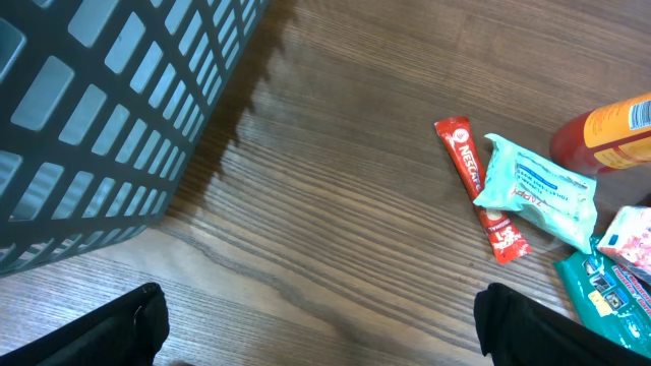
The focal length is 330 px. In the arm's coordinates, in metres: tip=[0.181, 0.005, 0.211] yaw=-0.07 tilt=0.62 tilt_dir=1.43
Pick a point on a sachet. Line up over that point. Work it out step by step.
Sachet: pixel (463, 157)
Where the gripper would land: (313, 256)
Offset right in the image ≈ 0.147 m
Offset up in the image ≈ 0.097 m
Image right, in the arm's axes = (cos(yaw), sin(yaw)) = (cos(-0.07), sin(-0.07)) = (0.998, -0.070)
Image up, in the arm's axes = (-sin(yaw), cos(yaw)) = (0.070, 0.998)
Move = offset right × image right + offset up × image up = 0.147 × (0.998, -0.070) + 0.097 × (0.070, 0.998) = (0.153, 0.087) m
Goal = tip + move = (0.181, 0.005) + (0.153, 0.087) = (0.334, 0.092) m
Length of the move = √(0.153² + 0.087²) = 0.176 m
Lined up to begin with (within 0.02 m)? 0.176 ≥ 0.02, so no
